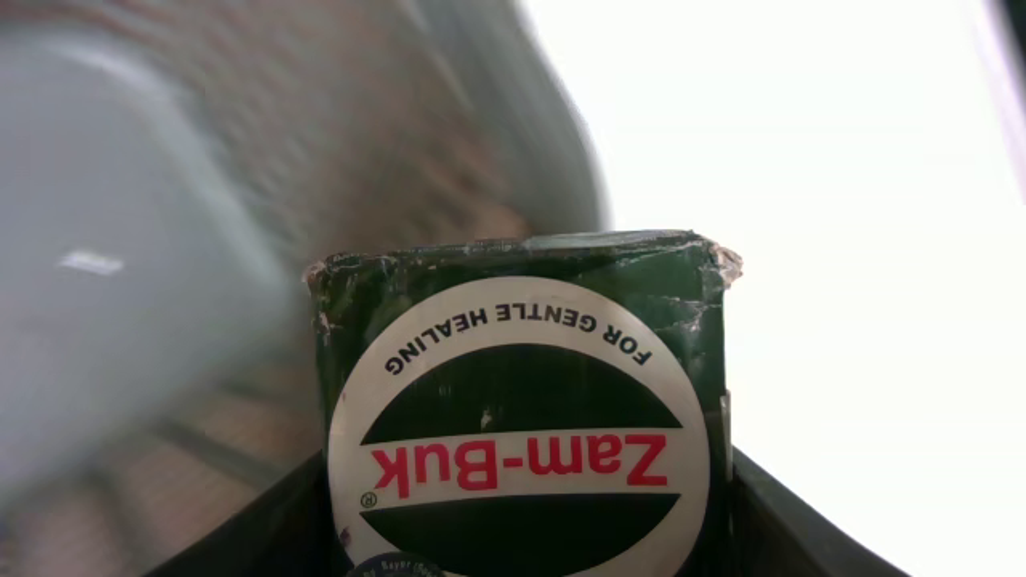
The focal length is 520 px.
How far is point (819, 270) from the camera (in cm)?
40.1
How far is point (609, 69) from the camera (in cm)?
41.4
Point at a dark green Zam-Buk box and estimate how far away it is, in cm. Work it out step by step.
Location: (521, 355)
Edges: (324, 403), (727, 403)
Span in pixels = 727 − 324 = 403 px
Physical span ≈ 5.8 cm
Depth = focal length × physical span / span in pixels = 520 × 5.8 / 403 = 7.5 cm
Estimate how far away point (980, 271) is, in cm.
34.0
